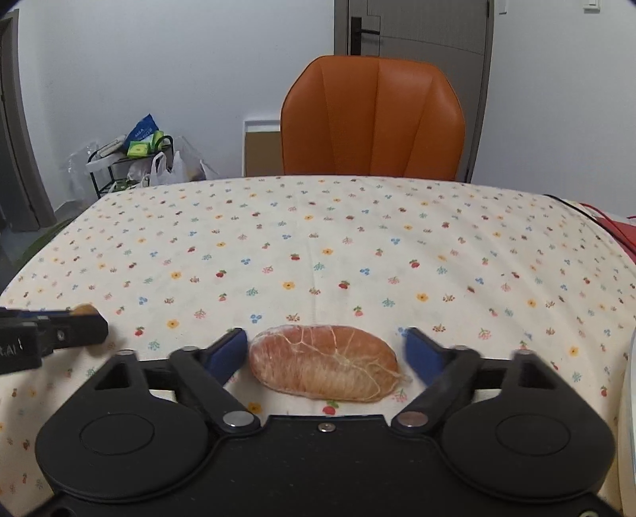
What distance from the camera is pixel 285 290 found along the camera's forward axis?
0.639 ft

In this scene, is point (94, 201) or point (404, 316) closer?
point (404, 316)

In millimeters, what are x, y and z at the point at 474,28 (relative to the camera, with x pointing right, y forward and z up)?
(820, 1109, 1302)

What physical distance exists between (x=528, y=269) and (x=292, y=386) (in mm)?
207

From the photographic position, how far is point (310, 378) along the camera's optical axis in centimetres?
13.2

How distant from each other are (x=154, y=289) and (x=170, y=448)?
0.180 metres

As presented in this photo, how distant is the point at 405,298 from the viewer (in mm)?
189

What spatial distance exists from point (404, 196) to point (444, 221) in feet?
0.191

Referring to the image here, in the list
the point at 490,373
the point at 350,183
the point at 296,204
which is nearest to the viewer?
the point at 490,373

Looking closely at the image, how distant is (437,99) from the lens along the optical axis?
0.641 m

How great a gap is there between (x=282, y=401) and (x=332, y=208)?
19.3 centimetres

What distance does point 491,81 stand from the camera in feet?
4.121

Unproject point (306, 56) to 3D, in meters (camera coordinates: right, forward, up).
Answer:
(-0.109, 1.320, 1.106)

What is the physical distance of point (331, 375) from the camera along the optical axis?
0.433ft

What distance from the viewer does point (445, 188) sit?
326 mm

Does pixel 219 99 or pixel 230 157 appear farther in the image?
pixel 230 157

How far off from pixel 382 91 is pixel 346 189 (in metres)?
0.564

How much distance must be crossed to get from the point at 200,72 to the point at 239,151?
0.563 meters

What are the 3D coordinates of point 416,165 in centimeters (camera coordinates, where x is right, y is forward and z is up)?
(23.9, 74.0, 25.9)

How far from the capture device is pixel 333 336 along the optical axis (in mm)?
139

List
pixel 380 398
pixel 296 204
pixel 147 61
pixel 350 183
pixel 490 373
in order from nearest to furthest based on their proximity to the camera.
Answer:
pixel 490 373
pixel 380 398
pixel 296 204
pixel 350 183
pixel 147 61

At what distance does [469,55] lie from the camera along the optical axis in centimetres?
122.3

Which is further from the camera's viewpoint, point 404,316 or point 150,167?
point 150,167
